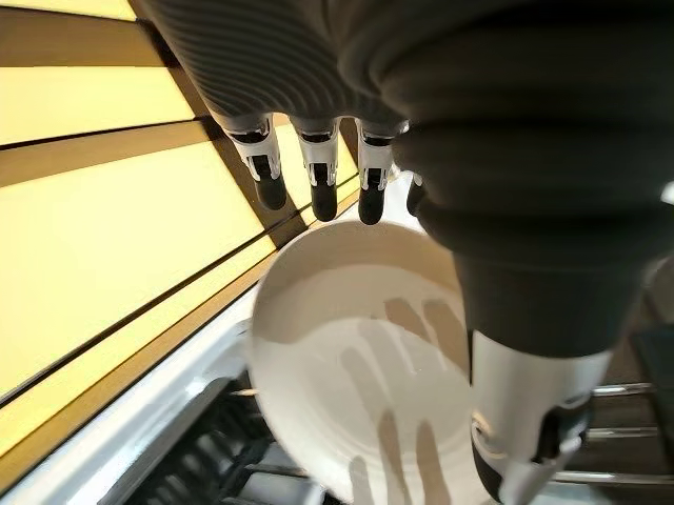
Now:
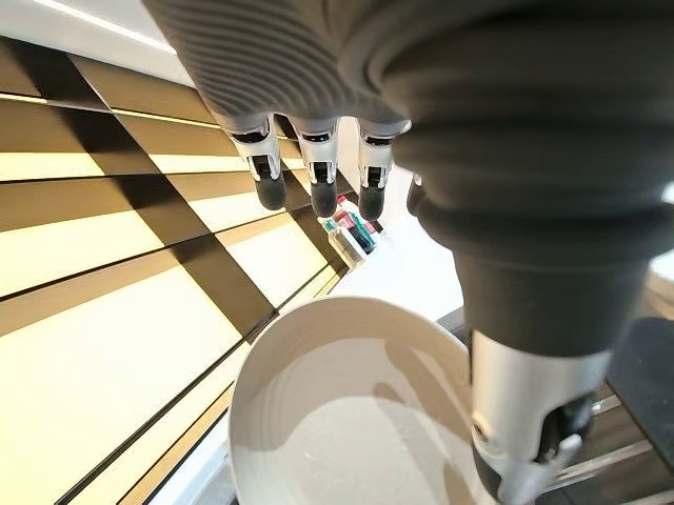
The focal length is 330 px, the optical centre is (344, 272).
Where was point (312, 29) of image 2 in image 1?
on the gripper
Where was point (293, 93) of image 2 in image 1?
on the gripper
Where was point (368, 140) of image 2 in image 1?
on the gripper
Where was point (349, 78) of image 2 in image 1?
on the gripper
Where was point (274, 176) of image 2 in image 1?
on the gripper
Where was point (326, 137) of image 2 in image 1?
on the gripper
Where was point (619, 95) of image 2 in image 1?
on the gripper
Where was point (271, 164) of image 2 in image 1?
on the gripper
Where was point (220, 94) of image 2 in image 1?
on the gripper
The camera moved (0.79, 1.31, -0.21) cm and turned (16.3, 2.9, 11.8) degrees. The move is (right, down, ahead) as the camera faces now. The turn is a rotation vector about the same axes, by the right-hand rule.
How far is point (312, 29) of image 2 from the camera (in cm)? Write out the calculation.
In image 1: it moves with the camera, so can't triangulate
Estimated depth ≈ 6.1 cm
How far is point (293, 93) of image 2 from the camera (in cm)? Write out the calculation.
In image 1: it moves with the camera, so can't triangulate
Estimated depth ≈ 8.4 cm
